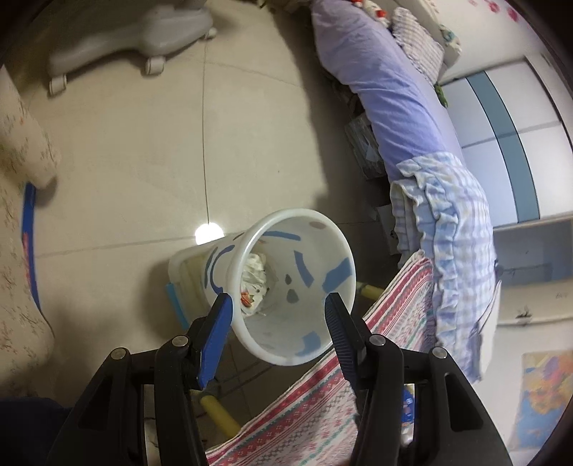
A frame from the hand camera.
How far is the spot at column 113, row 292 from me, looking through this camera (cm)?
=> 38.8 cm.
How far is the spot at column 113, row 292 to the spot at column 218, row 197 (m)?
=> 0.346 m.
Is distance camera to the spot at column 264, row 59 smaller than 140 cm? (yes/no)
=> Yes.
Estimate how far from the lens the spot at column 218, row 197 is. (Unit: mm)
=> 548 mm.
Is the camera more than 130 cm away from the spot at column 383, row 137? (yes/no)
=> No.
